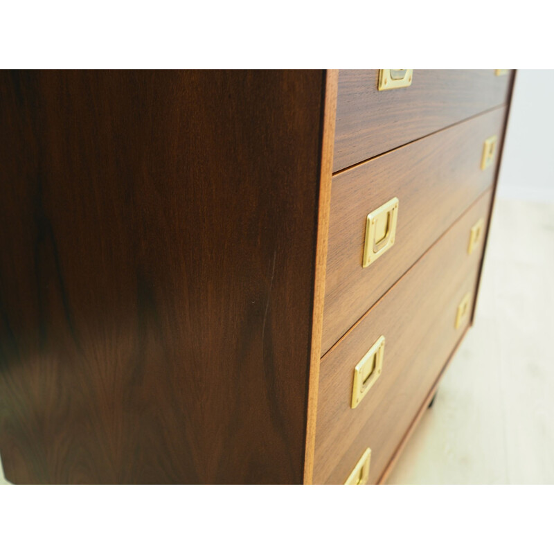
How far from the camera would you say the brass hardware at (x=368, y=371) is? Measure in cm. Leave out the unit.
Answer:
90.1
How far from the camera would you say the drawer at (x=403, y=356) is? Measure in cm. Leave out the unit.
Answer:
104.0
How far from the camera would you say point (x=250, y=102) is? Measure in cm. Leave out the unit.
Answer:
69.1
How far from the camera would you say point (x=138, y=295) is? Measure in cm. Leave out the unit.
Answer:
79.7
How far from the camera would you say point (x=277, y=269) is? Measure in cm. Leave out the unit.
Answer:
72.0
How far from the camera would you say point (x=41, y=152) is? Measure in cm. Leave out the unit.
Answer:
79.7
